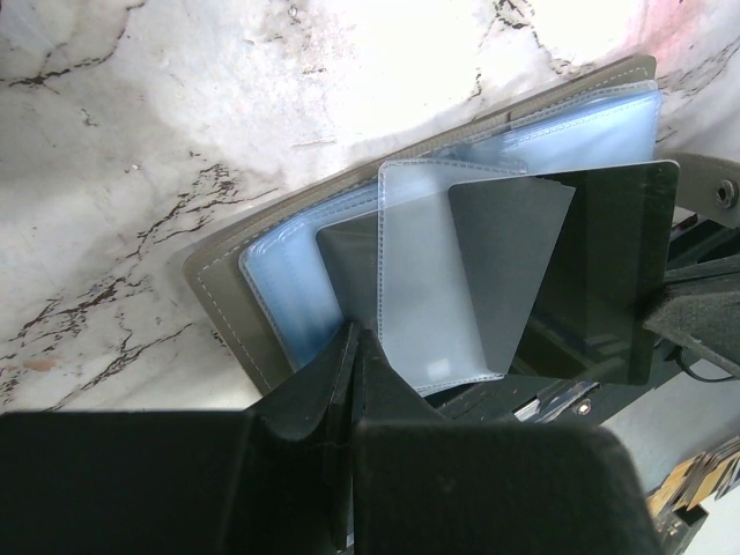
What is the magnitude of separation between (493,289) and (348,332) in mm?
47

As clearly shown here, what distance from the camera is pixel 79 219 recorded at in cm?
10.1

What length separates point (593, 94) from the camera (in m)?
0.138

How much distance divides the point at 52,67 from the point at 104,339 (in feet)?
0.218

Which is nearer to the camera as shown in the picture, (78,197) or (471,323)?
(78,197)

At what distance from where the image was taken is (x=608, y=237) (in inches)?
4.63

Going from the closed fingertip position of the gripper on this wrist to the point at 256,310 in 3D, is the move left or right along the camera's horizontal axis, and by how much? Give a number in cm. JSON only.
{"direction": "left", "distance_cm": 2.7}

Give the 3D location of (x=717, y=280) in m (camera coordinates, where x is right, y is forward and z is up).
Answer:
(0.093, 0.121, 0.001)

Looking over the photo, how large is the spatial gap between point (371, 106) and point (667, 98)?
12.2 cm

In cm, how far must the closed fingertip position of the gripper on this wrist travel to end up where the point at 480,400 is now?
10.7

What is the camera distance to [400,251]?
133mm

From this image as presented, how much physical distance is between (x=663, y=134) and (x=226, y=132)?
166 mm

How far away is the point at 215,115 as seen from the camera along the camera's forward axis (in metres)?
0.102

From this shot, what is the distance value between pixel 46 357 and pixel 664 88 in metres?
0.215

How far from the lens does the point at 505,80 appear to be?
131 mm

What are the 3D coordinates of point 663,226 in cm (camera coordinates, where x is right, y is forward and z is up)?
(7.2, 11.2, 1.4)

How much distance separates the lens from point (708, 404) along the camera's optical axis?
404 mm

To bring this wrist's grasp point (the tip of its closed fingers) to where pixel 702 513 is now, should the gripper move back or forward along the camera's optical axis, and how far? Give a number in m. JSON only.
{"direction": "forward", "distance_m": 0.435}

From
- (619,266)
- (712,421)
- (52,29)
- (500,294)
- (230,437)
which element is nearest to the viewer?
(230,437)

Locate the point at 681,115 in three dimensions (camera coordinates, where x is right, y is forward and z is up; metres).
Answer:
(0.120, 0.174, 0.065)

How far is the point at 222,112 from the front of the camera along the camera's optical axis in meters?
0.103

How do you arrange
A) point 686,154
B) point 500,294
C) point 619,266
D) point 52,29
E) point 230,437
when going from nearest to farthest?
point 230,437 → point 52,29 → point 619,266 → point 500,294 → point 686,154

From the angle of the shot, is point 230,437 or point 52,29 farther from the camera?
point 52,29

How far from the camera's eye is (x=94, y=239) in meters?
0.105

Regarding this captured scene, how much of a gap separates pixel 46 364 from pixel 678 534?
767mm

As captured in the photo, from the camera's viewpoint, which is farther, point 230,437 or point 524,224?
point 524,224

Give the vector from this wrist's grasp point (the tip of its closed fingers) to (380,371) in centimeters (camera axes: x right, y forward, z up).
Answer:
(0.8, -4.7, -0.1)
